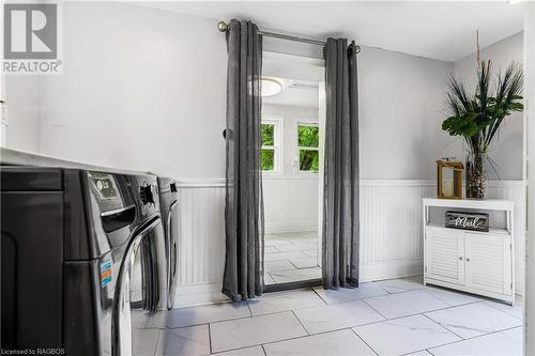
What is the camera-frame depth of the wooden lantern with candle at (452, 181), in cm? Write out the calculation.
Edges: (450, 158), (450, 199)
True size across the view ≈ 37.0 cm
Size in the image = 199 - 158 = 41 px
Focal length ≈ 260 px
Distance = focal length × true size / size in the image = 260 × 37.0 / 41 = 234.6 cm
